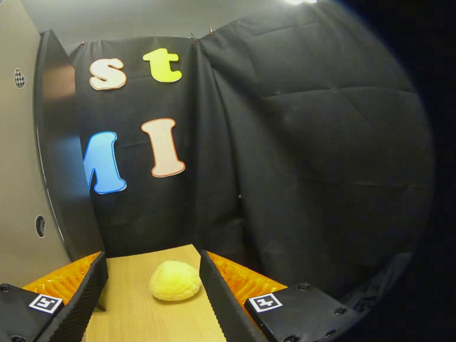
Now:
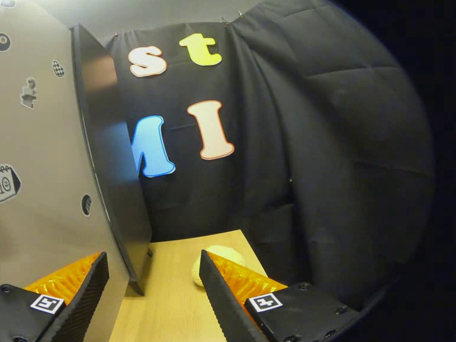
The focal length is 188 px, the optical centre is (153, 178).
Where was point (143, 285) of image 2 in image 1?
[103, 300]
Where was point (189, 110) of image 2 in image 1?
[143, 127]
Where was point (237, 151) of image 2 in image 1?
[188, 169]
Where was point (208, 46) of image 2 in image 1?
[171, 62]
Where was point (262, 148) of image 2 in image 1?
[212, 165]
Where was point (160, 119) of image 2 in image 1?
[113, 136]
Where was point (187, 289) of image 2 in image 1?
[148, 303]
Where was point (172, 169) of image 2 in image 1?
[123, 186]
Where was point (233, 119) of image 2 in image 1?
[186, 137]
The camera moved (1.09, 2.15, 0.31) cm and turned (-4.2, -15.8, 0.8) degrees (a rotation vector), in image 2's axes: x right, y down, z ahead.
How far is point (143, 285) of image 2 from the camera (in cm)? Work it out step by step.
Match in image 1: (103, 300)
Lens distortion: too large to triangulate
Depth: about 51.2 cm
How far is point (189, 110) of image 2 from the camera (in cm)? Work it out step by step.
Match in image 1: (143, 127)
Lens distortion: too large to triangulate
Depth: about 77.6 cm
